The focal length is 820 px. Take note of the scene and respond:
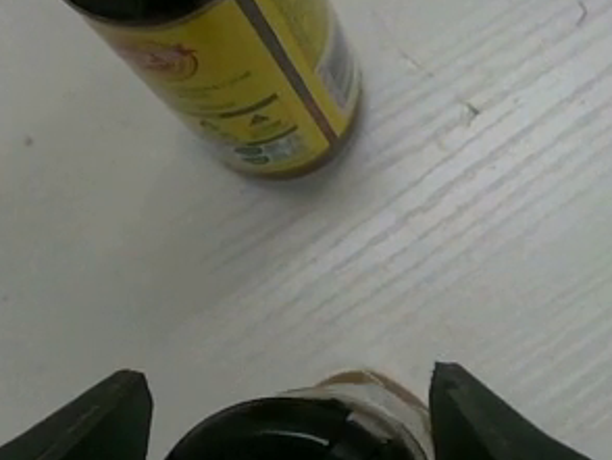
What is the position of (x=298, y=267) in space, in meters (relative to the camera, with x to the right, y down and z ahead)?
(-0.002, 0.010, 0.217)

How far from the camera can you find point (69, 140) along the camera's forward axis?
0.234m

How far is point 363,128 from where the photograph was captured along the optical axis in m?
0.220

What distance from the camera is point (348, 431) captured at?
0.348 ft

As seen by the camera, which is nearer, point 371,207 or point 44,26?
point 371,207

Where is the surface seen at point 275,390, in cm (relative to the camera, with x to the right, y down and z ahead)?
(-0.8, 4.2, 21.4)

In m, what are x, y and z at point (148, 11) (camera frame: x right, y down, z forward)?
(-0.022, -0.031, 0.118)

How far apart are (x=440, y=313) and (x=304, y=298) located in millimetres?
35

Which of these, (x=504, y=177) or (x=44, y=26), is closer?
(x=504, y=177)

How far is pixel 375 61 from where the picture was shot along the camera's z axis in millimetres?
222

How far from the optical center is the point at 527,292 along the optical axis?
0.207 meters

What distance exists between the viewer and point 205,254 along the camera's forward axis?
0.222 m

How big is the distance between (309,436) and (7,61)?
0.583 ft

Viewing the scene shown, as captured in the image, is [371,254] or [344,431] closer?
[344,431]

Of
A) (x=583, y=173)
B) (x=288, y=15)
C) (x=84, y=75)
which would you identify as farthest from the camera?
(x=84, y=75)

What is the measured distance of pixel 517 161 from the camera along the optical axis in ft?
0.695

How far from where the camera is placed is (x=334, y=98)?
18.5cm

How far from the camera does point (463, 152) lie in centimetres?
21.4

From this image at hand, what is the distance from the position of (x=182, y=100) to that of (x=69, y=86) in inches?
3.74

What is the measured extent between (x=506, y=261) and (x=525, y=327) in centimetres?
1.8

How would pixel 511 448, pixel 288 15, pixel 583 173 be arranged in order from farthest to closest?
pixel 583 173, pixel 288 15, pixel 511 448

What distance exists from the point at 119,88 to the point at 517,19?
11.0 cm

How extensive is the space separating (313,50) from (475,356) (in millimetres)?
91
